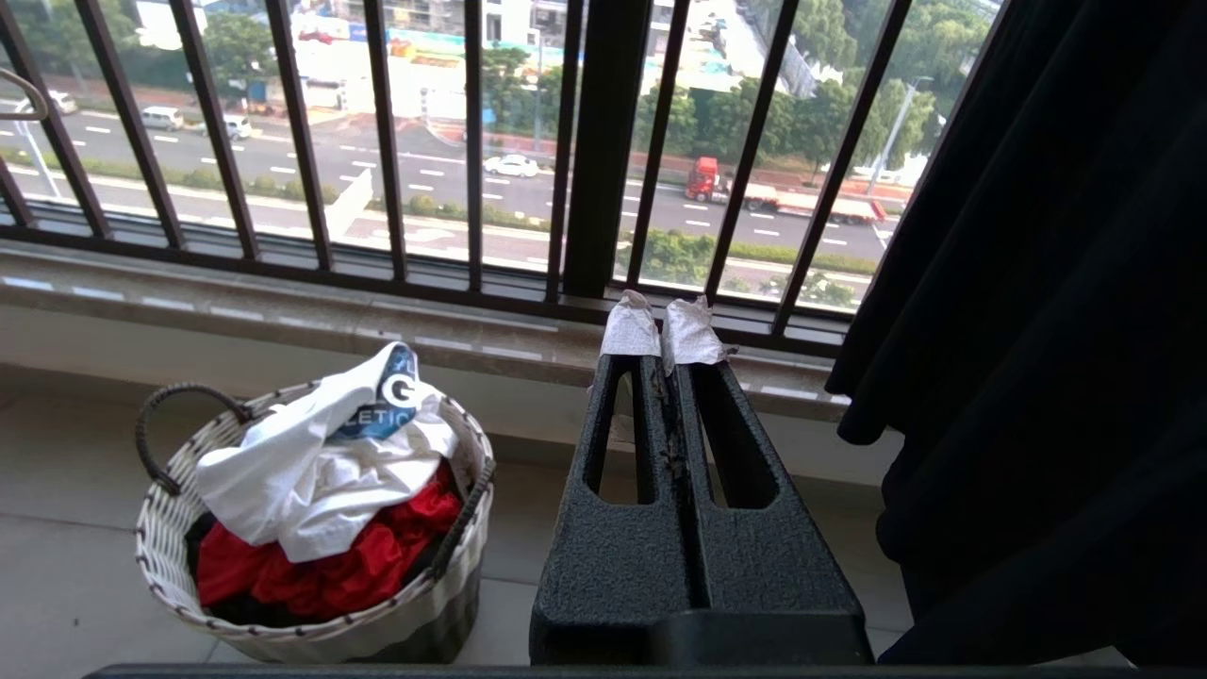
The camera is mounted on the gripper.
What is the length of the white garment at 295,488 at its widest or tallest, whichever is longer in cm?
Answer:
26.8
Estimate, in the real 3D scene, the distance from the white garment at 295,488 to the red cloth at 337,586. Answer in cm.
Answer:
10.4
